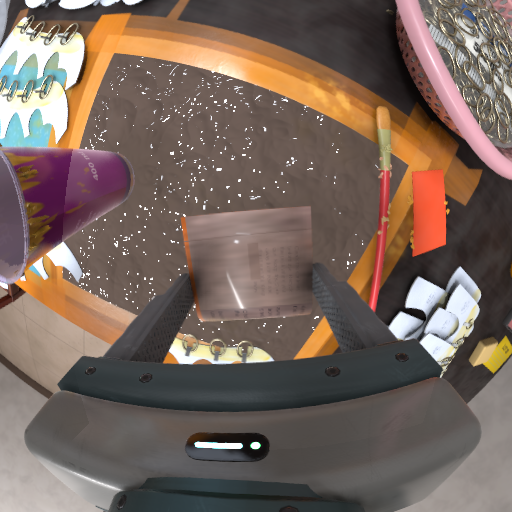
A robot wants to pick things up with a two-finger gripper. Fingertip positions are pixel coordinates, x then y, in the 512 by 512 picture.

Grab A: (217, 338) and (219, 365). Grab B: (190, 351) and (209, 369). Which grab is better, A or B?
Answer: A

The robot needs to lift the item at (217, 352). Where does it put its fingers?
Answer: [[208, 342], [228, 360]]

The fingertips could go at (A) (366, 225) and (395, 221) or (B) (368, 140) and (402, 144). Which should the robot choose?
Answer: A

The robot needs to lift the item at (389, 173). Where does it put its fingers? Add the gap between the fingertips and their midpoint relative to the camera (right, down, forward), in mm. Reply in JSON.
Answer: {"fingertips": [[367, 216], [396, 216]], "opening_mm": 34, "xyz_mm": [122, -38, 215]}

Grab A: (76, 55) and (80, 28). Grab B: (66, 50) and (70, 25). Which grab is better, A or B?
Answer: B

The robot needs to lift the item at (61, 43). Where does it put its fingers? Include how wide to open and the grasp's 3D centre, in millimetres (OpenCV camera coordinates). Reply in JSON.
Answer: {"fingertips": [[54, 39], [77, 37]], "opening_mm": 41, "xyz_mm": [-205, -234, 132]}

